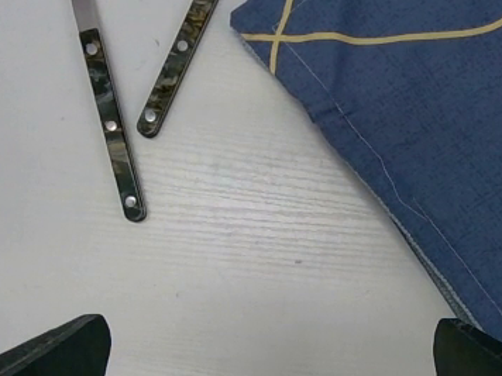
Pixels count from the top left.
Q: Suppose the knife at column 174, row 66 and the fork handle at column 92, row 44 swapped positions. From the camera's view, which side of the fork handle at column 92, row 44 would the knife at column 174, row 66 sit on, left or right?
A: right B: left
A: B: left
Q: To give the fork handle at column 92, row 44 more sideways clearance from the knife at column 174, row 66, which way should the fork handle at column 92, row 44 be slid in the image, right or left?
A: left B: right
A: A: left
